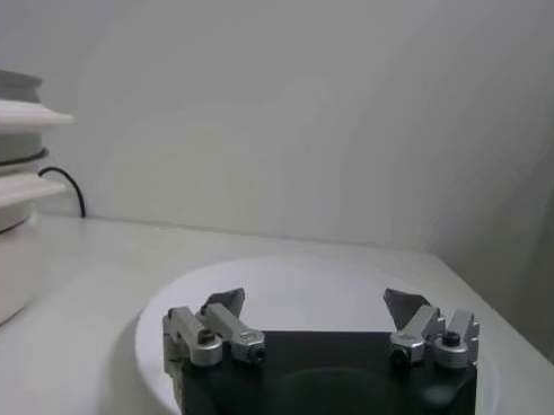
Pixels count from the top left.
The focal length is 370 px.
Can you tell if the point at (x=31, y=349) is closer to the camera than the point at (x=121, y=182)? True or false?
True
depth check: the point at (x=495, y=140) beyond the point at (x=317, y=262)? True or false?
True
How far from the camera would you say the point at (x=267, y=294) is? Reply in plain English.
I'd say 43.6 cm.
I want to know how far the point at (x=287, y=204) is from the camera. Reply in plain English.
I'd say 64.6 cm.
